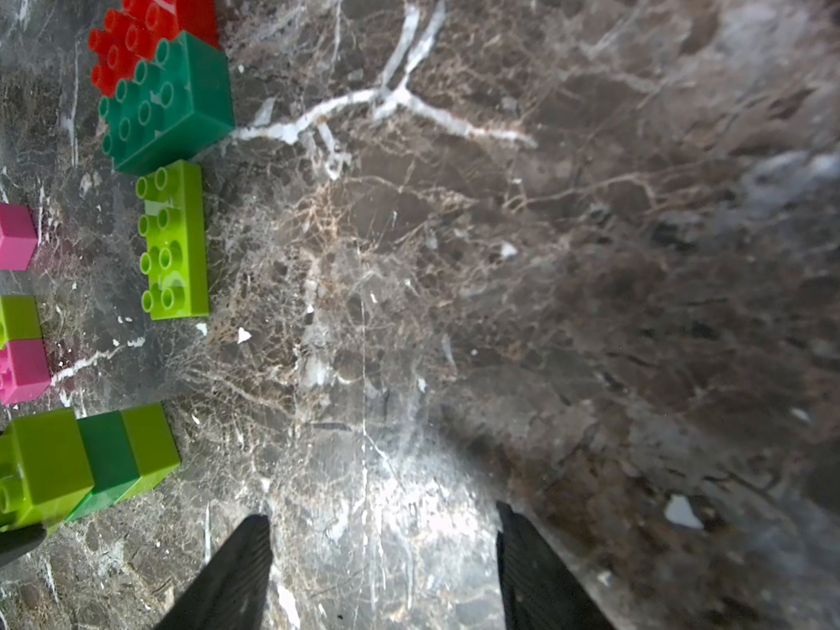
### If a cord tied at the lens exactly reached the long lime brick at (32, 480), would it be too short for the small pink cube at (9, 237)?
yes

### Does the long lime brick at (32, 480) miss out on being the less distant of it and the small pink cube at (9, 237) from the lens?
no

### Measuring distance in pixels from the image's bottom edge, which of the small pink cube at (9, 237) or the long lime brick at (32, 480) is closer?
the long lime brick

